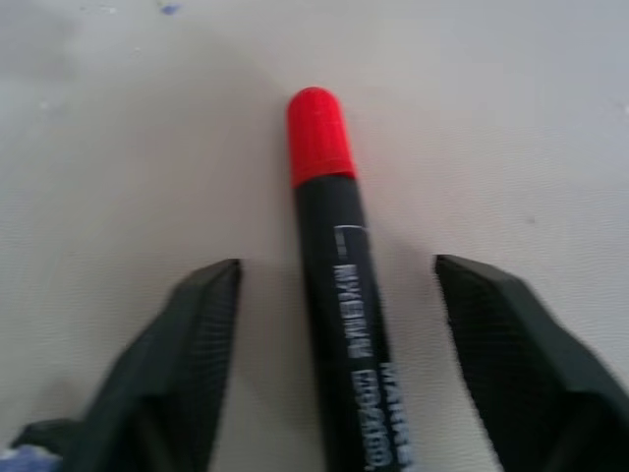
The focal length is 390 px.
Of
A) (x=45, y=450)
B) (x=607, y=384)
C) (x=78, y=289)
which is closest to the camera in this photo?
(x=607, y=384)

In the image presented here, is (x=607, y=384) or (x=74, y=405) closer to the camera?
(x=607, y=384)

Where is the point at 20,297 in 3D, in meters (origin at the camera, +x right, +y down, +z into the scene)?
(-0.075, 0.016, 0.100)

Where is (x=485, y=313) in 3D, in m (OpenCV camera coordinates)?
(0.034, 0.015, 0.076)

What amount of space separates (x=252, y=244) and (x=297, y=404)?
0.043m

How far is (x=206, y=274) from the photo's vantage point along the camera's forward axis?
87 mm

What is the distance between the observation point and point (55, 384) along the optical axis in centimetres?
9.1

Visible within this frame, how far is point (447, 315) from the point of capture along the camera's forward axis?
93 millimetres

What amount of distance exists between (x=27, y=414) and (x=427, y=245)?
0.352 feet

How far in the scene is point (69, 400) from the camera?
0.090m

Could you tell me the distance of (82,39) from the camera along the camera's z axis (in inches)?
5.44

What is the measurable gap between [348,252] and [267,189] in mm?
36

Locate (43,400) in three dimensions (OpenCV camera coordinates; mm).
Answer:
(-62, 39, 90)

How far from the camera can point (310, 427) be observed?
9.0 centimetres

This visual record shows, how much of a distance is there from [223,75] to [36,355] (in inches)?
3.96

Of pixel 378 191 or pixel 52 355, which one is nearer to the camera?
pixel 52 355

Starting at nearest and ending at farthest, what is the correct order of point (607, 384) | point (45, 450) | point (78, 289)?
1. point (607, 384)
2. point (45, 450)
3. point (78, 289)

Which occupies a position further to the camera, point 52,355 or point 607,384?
point 52,355

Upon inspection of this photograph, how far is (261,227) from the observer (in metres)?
0.110

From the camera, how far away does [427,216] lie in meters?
0.112

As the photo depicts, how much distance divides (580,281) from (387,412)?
0.071 meters

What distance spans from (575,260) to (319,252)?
77mm

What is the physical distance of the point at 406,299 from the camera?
0.336ft
